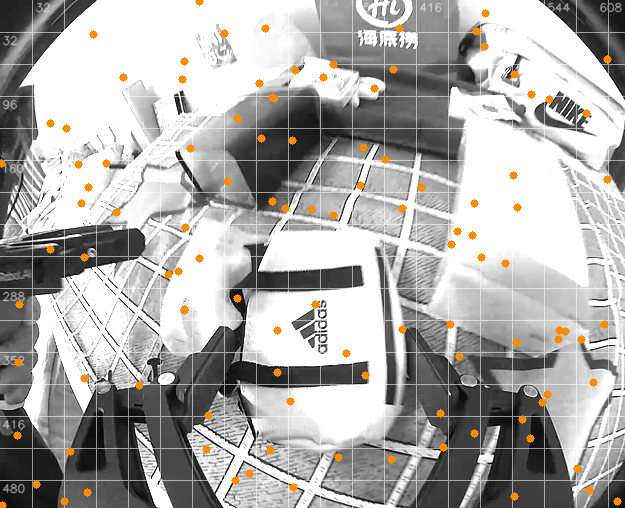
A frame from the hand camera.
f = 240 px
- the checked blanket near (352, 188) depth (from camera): 182 mm
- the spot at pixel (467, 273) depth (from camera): 78 mm
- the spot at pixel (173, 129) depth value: 339 mm
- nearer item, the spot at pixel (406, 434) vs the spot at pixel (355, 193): The spot at pixel (406, 434)
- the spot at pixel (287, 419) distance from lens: 84 mm
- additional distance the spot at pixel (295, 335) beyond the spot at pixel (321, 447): 34 mm
